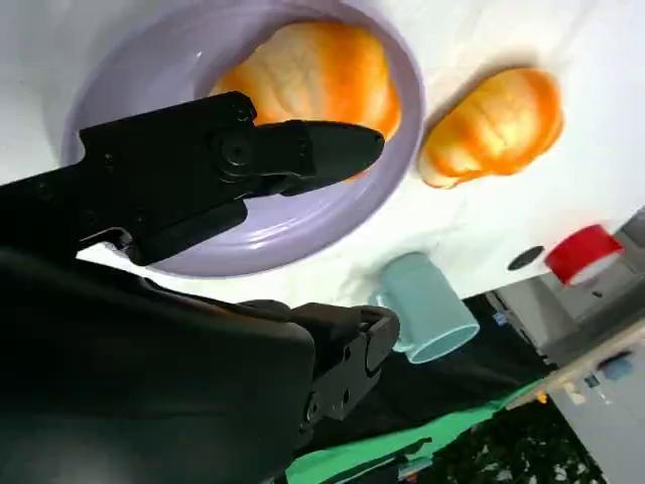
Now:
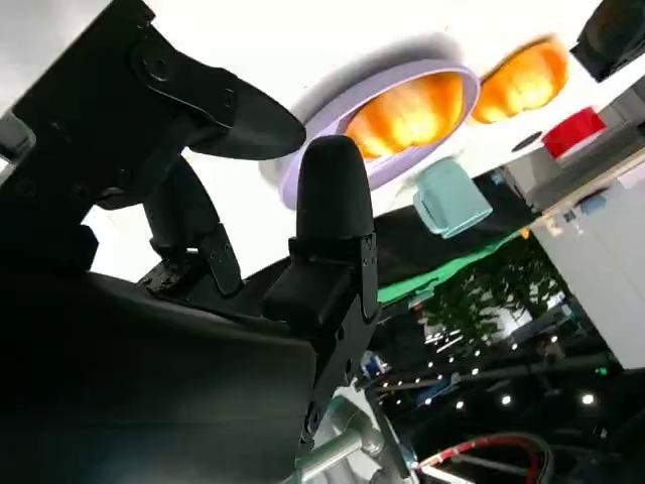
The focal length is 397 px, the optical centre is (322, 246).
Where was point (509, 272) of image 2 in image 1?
[529, 447]
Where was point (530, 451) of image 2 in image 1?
out of view
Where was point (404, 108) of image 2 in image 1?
[275, 64]
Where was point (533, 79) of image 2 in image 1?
[510, 105]
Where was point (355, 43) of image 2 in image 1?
out of view
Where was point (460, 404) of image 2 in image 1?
out of view
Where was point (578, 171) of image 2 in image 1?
[596, 329]
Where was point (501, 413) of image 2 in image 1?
out of view
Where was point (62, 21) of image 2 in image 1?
out of view
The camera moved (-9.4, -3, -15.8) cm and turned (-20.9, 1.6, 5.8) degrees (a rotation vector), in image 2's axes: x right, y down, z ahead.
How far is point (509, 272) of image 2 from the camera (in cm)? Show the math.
Same point in image 1: (529, 447)
Lens distortion: small
Corrected for the turn = (529, 447) rotated by (20.9, -1.6, -5.8) degrees = (507, 268)
Parallax in y = 268 - 272 = -4 px, too small to triangulate
Depth ≈ 356.1 cm
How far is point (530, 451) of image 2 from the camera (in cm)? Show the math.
Same point in image 1: out of view, so can't triangulate
Depth ≈ 384.8 cm
